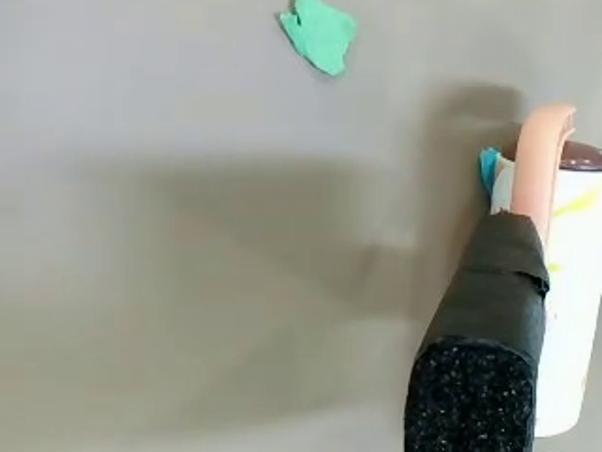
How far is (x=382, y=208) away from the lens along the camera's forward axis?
0.219 m

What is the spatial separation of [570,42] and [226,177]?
148mm

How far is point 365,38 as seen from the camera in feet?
0.657

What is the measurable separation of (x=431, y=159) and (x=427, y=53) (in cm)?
3.5

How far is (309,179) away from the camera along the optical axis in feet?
0.666

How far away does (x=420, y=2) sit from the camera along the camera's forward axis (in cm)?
20.6

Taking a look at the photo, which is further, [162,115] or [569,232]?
[569,232]

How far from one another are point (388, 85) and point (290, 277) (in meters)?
0.067

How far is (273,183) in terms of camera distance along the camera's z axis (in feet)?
0.647

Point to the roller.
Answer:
(557, 304)

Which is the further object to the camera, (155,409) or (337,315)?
(337,315)

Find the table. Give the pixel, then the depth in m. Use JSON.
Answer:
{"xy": [59, 296], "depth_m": 0.173}

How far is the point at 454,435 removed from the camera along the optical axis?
0.094m

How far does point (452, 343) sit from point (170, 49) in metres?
0.115

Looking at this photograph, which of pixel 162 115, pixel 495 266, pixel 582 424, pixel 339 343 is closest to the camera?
pixel 495 266

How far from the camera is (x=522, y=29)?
230mm

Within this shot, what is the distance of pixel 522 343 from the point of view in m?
0.094

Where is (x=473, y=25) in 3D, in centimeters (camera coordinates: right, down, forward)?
(5.6, -6.8, 21.9)

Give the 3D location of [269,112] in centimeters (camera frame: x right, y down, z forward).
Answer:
(-0.9, -3.2, 19.1)
